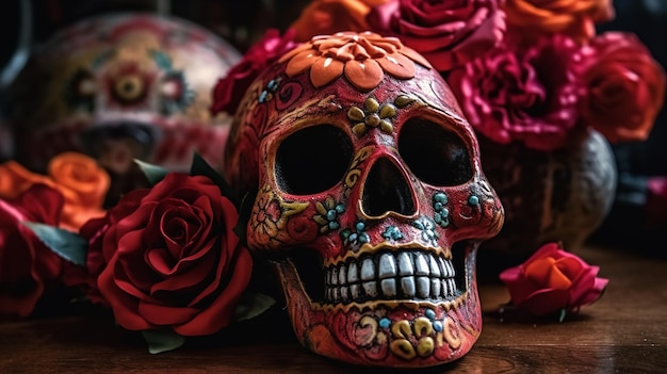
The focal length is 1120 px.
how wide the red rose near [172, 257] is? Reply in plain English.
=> My estimate is 3.3 inches.
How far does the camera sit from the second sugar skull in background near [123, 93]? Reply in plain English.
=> It's 35.1 inches away.
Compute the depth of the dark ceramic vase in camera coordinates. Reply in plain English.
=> Around 28.7 inches.
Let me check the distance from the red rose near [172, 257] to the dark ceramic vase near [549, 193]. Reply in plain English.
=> About 10.4 inches.
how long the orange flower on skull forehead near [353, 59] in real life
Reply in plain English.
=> About 3.0 inches, I think.
